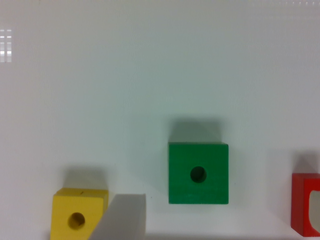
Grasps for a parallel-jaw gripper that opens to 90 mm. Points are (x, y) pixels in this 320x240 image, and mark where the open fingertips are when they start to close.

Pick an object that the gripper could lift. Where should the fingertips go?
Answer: [[156, 170], [234, 170]]

